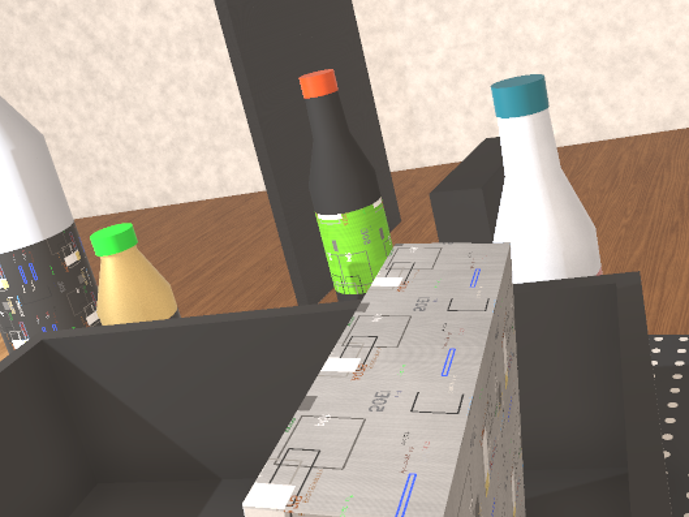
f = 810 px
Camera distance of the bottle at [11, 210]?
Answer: It's 655 mm away.
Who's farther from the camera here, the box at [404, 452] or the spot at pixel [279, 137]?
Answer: The spot at pixel [279, 137] is further.
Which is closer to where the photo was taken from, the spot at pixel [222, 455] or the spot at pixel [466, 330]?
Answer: The spot at pixel [466, 330], it seems.
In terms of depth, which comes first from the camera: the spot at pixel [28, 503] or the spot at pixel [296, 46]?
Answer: The closer one is the spot at pixel [28, 503].
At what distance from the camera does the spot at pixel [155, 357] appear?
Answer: It's 534 mm away.
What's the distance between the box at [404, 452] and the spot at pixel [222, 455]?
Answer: It's about 333 mm.
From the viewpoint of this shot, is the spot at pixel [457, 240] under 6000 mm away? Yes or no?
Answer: yes
